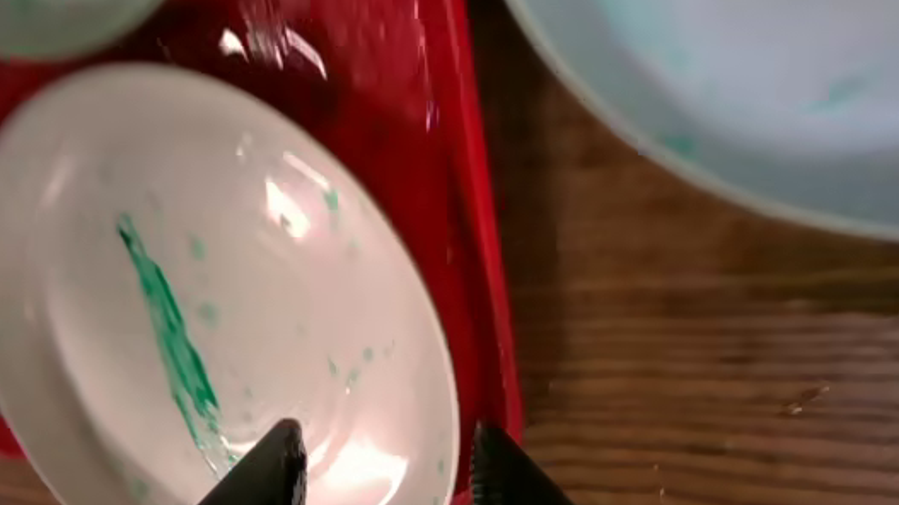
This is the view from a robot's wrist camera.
> side-to-side offset of the plate at (171,340) from fingertips
A: left 0.082 m
B: right 0.082 m
A
> How far does the tray at (314,19) sit to either side of the jaws?
A: left 0.021 m
B: right 0.021 m
A
> End effector frame, image vertical: up or down toward the tray at (314,19)?
A: down
B: up
B
> how much further forward from the fingertips to the tray at (314,19)
A: 0.032 m
B: 0.046 m
C: 0.066 m
D: 0.095 m
D
> Range to the plate at (171,340)?
A: 0.058 m
B: 0.031 m
C: 0.208 m
D: 0.110 m
C
